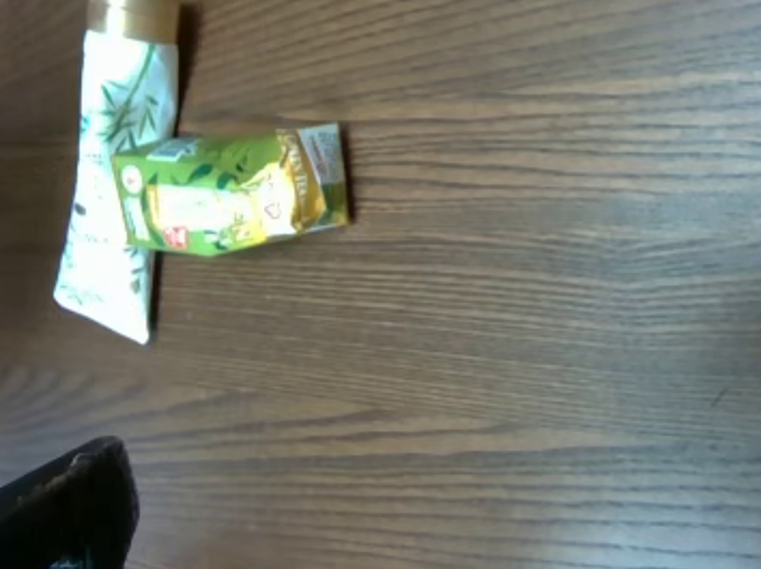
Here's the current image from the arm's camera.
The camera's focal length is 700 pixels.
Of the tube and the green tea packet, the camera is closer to the green tea packet.
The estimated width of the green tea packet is 6.4 centimeters.
